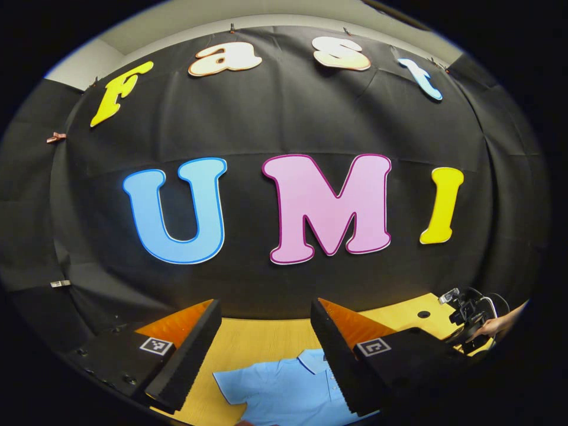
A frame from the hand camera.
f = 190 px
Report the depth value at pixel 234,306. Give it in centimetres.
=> ~51.0 centimetres
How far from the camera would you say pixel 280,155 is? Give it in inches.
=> ~16.6 inches
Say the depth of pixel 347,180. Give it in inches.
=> ~17.1 inches
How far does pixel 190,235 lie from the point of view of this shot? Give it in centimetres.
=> ~42.9 centimetres
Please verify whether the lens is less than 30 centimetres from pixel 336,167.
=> nope
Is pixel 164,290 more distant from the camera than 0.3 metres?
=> yep
